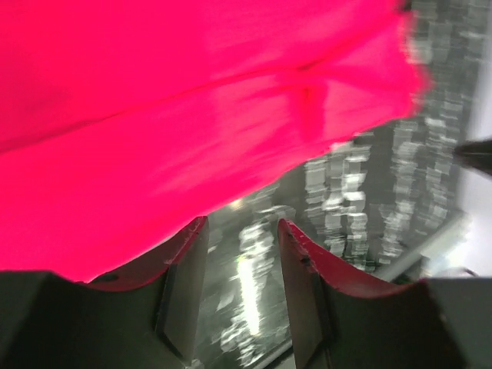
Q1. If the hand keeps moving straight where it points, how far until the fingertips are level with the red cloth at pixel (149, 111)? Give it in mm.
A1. 105

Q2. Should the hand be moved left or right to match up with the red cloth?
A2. left

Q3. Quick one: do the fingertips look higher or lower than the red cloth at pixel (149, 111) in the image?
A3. lower

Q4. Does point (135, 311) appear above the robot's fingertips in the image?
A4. no

